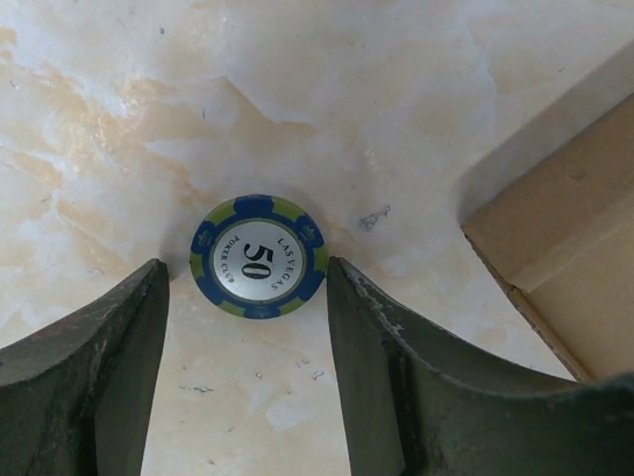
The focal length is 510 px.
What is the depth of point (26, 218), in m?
0.145
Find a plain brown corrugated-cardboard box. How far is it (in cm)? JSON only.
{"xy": [560, 226], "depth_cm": 11.6}
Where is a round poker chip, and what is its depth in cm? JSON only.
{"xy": [258, 261], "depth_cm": 14.6}
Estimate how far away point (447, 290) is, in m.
0.153
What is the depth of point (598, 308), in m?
0.154
